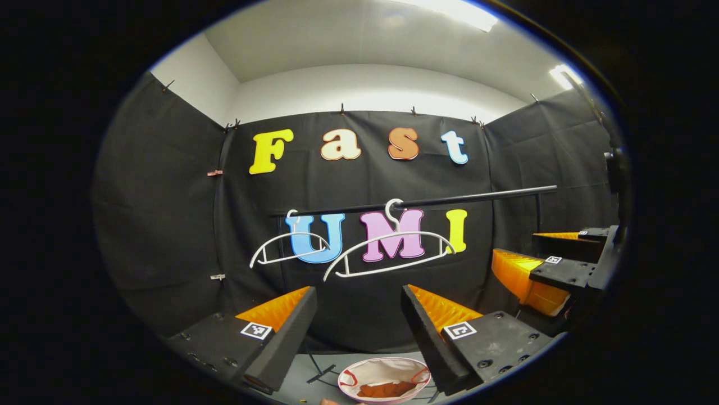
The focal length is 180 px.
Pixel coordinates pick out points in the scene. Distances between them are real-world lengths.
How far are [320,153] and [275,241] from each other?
0.641 m

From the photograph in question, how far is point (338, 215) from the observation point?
96.9 cm

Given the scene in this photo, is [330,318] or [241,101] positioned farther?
[241,101]

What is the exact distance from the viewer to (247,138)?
3.245ft

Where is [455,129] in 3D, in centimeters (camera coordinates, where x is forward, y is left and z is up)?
(110.9, -73.9, 65.2)

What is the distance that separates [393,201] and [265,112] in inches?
51.66

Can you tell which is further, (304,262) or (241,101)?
(241,101)

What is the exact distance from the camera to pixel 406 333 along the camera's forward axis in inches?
33.68

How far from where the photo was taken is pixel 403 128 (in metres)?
1.081

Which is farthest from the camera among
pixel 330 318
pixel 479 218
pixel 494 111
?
pixel 494 111

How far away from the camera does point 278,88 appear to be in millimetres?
1148

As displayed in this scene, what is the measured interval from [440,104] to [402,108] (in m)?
0.378

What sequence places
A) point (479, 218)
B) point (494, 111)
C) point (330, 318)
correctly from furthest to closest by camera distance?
point (494, 111)
point (479, 218)
point (330, 318)

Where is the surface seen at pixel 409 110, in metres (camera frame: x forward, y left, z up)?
(1.135, -0.383, 0.806)

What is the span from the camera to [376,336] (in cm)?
84.7

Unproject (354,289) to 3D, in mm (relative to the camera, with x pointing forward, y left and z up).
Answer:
(898, 22, -531)

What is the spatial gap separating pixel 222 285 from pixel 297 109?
146.9 centimetres

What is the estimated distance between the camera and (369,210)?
0.495m

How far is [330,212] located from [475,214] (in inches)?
39.08

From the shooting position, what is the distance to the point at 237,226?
2.982 ft

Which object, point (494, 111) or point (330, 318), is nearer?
point (330, 318)

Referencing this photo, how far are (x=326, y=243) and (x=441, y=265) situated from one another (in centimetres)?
70.1

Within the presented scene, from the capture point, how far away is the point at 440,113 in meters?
1.146
